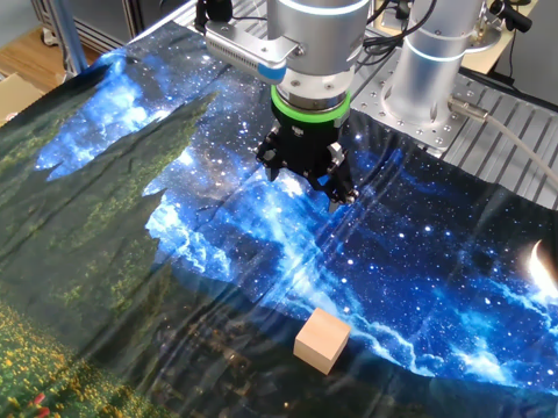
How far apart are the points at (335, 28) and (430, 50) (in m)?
0.56
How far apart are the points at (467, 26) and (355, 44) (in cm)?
53.7
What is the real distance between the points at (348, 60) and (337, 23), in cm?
4.6
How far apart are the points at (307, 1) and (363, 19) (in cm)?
6.6
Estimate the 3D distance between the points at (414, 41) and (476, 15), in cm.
12.2
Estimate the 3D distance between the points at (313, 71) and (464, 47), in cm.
59.2
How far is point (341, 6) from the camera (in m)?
0.46
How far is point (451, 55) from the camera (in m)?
1.01
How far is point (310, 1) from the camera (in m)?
0.46
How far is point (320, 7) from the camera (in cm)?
46.0
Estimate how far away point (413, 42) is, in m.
1.02
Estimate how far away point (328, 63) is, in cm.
51.2
